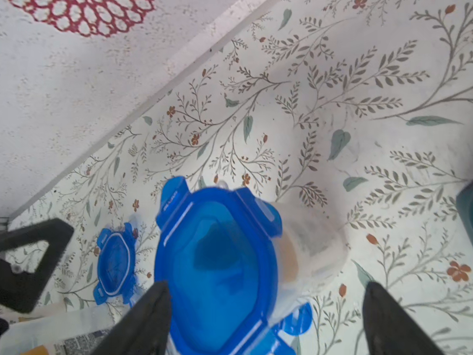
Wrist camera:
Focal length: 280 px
Question: Let me know the depth of the blue lid at [215, 255].
Answer: 15.6 cm.

Question: How far must I translate sideways so my jaws align with the blue lid at [215, 255]?
Answer: Left 2.9 cm.

